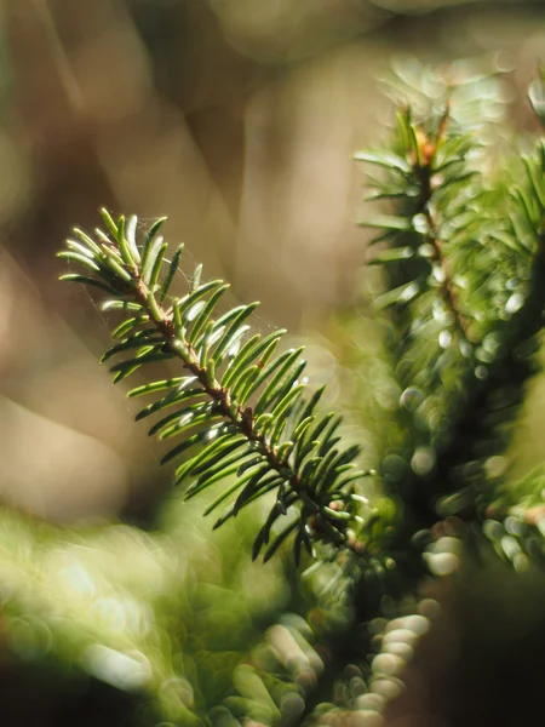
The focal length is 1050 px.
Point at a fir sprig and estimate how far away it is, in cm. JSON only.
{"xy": [222, 391], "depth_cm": 19.8}
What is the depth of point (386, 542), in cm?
22.8
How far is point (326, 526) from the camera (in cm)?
20.9
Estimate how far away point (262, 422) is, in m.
0.199
